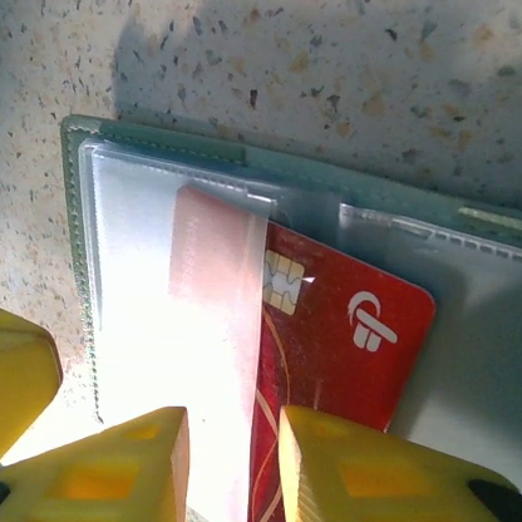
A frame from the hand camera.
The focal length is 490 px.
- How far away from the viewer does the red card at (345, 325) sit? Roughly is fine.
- About 0.08m.
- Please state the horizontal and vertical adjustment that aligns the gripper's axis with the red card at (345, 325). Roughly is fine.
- Right 0.02m, up 0.02m.
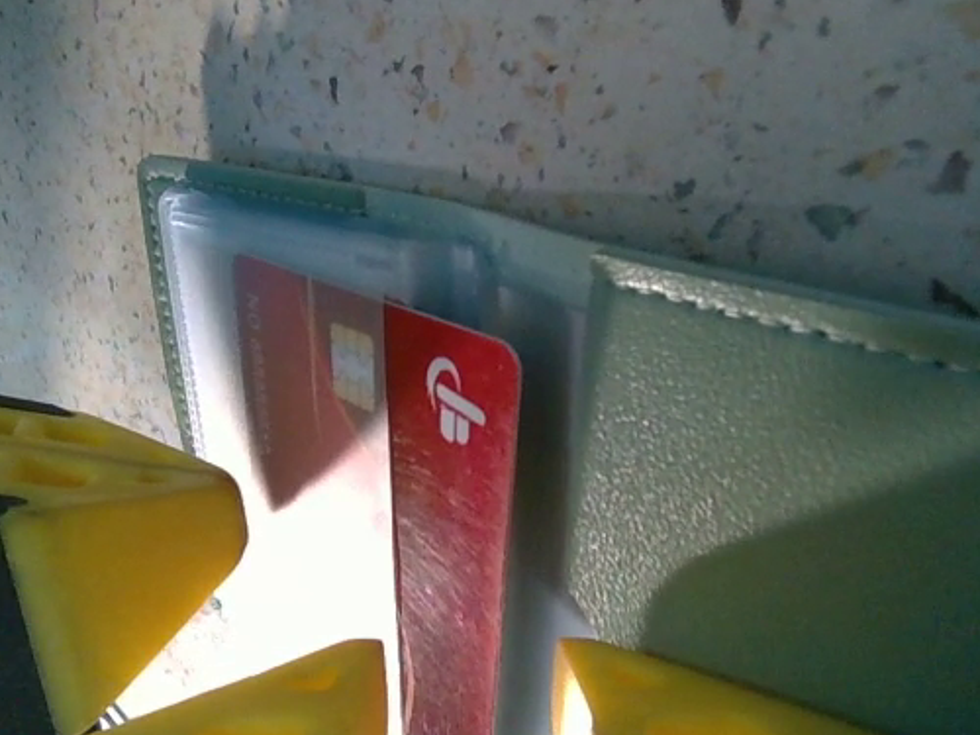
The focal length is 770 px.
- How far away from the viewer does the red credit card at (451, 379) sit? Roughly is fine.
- About 0.09m.
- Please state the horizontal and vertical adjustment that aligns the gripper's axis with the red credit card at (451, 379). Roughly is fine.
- Left 0.00m, up 0.03m.
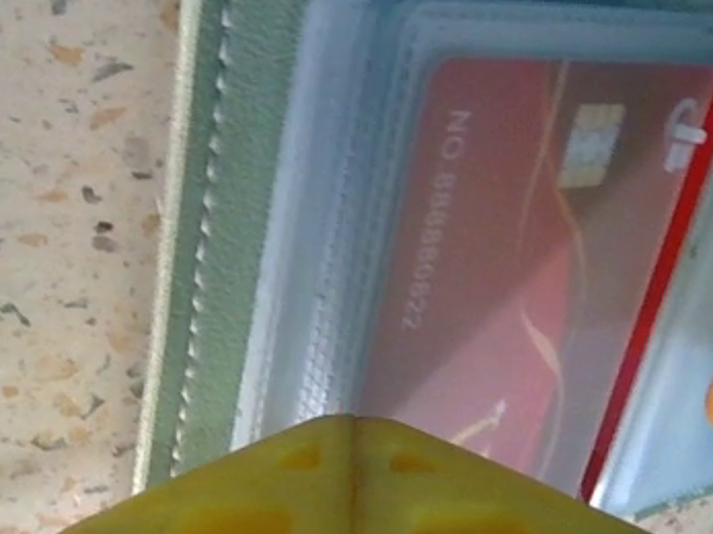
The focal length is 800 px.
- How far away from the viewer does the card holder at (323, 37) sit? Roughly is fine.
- About 0.08m.
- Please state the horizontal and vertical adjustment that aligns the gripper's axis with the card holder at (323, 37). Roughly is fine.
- Left 0.00m, up 0.05m.
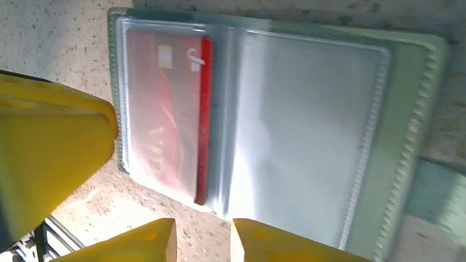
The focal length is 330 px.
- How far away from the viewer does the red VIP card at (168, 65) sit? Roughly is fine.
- About 0.16m.
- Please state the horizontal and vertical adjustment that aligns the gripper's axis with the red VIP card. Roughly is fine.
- Left 0.02m, up 0.02m.
